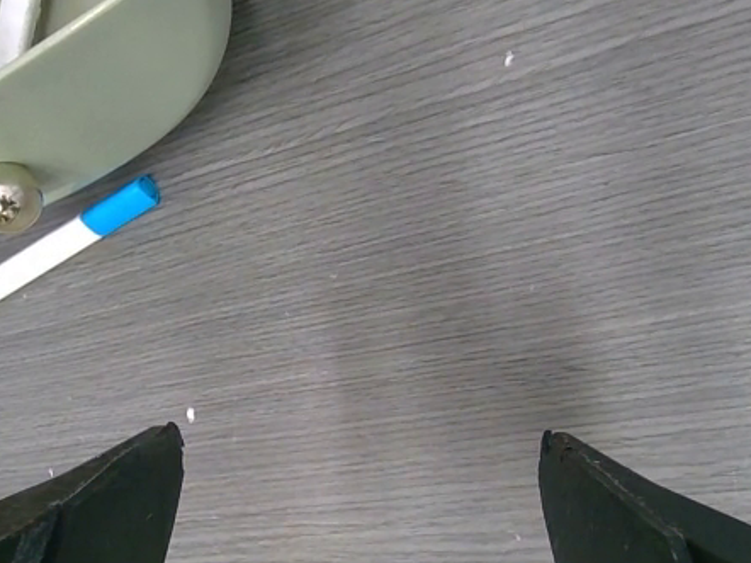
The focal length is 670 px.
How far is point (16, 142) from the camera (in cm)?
19.4
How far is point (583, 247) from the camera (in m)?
0.21
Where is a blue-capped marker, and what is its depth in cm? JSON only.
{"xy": [136, 199], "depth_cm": 25.4}
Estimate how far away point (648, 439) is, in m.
0.21
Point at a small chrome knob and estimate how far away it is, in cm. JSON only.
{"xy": [0, 193], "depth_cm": 20.5}
